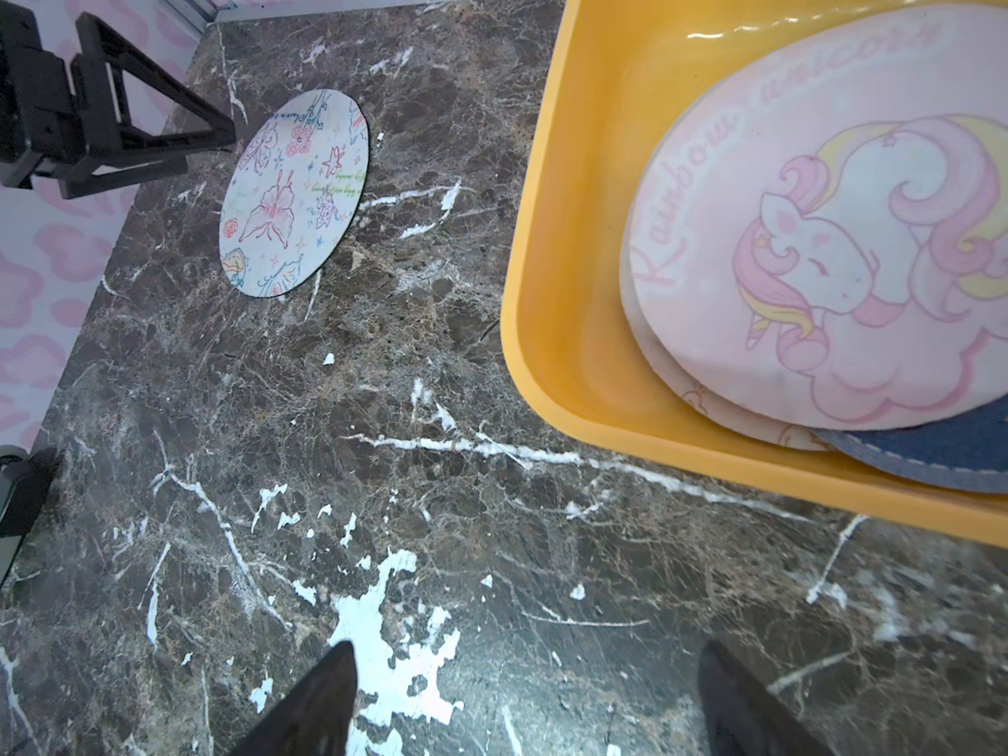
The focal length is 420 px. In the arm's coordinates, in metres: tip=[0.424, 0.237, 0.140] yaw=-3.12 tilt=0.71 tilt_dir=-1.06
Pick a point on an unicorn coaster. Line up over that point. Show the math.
Unicorn coaster: pixel (290, 203)
Going straight down, the gripper lands at: (630, 524)
Gap right in the picture ≈ -0.282 m
Gap up in the picture ≈ 0.227 m
Picture right, in the arm's axes = (cos(yaw), sin(yaw)) = (cos(-3.12), sin(-3.12)) = (-1.000, -0.022)
Picture up, in the arm's axes = (-sin(yaw), cos(yaw)) = (0.022, -1.000)
Move = gap right × picture right + gap up × picture up = -0.282 × (-1.000, -0.022) + 0.227 × (0.022, -1.000) = (0.287, -0.221) m
New position = tip + move = (0.424, 0.237) + (0.287, -0.221) = (0.711, 0.016) m
Length of the move = √(0.287² + (-0.221)²) = 0.362 m
Lined up before the move (within 0.02 m)? 0.362 ≥ 0.02, so no
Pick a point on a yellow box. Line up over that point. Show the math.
Yellow box: pixel (639, 53)
Going straight down, the gripper lands at: (630, 524)
Gap right in the picture ≈ 0.012 m
Gap up in the picture ≈ 0.247 m
Picture right, in the arm's axes = (cos(yaw), sin(yaw)) = (cos(-3.12), sin(-3.12)) = (-1.000, -0.022)
Picture up, in the arm's axes = (-sin(yaw), cos(yaw)) = (0.022, -1.000)
Move = gap right × picture right + gap up × picture up = 0.012 × (-1.000, -0.022) + 0.247 × (0.022, -1.000) = (-0.007, -0.247) m
New position = tip + move = (0.424, 0.237) + (-0.007, -0.247) = (0.417, -0.010) m
Length of the move = √((-0.007)² + (-0.247)²) = 0.247 m
Lined up before the move (within 0.02 m)? 0.247 ≥ 0.02, so no
